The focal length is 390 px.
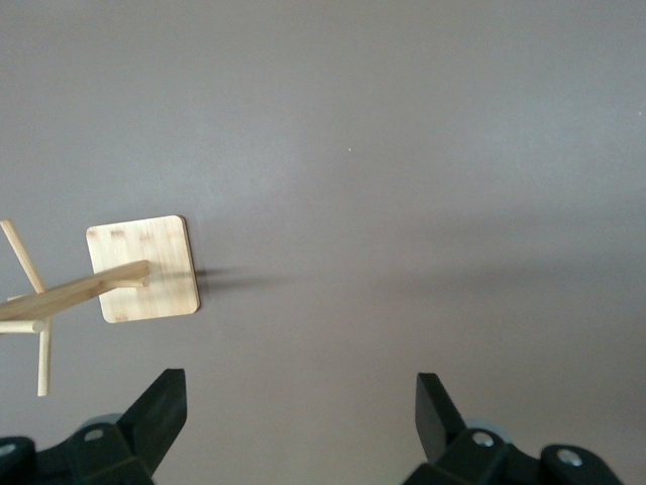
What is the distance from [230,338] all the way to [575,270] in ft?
1.85

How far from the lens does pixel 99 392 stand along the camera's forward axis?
668 mm

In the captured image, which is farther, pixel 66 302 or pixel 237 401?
pixel 237 401

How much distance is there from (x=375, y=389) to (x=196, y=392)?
0.996 ft

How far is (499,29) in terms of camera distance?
22.30 inches

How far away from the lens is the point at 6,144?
615mm

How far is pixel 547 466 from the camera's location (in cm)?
9.4

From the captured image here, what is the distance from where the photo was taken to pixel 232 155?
0.60 meters

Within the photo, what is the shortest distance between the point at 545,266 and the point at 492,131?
0.740 ft

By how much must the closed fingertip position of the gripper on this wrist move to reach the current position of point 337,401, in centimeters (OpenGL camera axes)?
(3.0, -19.7, -48.9)

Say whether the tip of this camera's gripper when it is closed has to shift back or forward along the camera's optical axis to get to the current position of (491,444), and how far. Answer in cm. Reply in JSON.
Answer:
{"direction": "back", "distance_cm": 6.3}

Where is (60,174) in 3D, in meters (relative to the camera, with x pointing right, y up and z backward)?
(-0.425, 0.116, -0.618)

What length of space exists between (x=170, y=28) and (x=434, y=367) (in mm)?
669

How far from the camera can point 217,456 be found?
676 millimetres

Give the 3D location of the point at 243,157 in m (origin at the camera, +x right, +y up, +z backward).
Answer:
(-0.127, 0.139, -0.604)

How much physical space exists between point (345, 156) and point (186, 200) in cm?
26.0

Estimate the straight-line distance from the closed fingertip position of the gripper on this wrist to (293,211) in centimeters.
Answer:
46.6

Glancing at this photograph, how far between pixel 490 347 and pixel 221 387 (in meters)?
0.45

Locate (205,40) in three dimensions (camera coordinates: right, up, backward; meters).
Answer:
(-0.182, 0.309, -0.584)

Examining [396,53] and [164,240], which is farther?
[164,240]

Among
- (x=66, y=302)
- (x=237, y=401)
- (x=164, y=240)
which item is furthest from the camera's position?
(x=237, y=401)

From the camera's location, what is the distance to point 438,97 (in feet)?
1.91

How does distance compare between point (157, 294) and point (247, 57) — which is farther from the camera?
point (157, 294)

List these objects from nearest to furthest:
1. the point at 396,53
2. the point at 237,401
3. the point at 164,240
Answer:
1. the point at 396,53
2. the point at 164,240
3. the point at 237,401

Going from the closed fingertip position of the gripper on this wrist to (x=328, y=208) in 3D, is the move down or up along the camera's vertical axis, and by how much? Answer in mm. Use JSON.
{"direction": "up", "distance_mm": 122}

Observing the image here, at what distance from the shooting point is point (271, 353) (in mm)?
646

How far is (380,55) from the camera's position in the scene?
1.894ft
